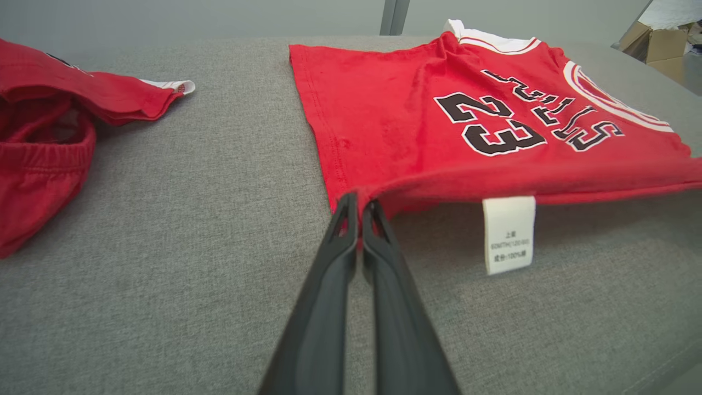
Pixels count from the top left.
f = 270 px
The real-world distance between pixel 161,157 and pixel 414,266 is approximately 19.7 centimetres.
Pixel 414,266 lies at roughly 16.9 centimetres from the camera.
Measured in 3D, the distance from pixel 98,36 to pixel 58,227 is 48.6 centimetres.
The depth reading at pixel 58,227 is 15.6 centimetres.
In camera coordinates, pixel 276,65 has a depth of 28.7 centimetres.
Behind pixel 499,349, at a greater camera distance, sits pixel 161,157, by 4.4 centimetres.
